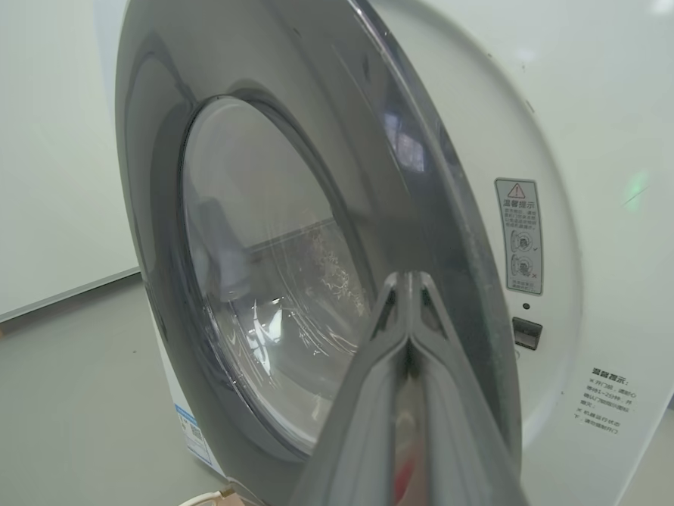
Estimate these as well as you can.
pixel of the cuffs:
can't see any cuffs
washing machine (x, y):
(630, 166)
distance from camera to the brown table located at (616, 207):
not in view
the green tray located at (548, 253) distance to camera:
can't see any green tray
